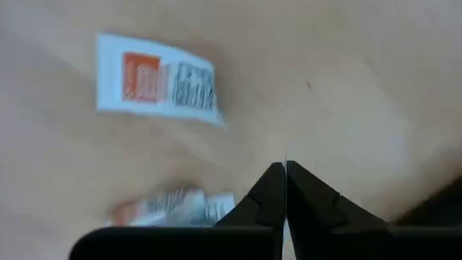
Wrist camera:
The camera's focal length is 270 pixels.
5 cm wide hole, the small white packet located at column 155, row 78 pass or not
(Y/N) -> Y
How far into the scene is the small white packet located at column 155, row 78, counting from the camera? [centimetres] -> 11.8 cm
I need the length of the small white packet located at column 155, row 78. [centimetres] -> 5.0 cm
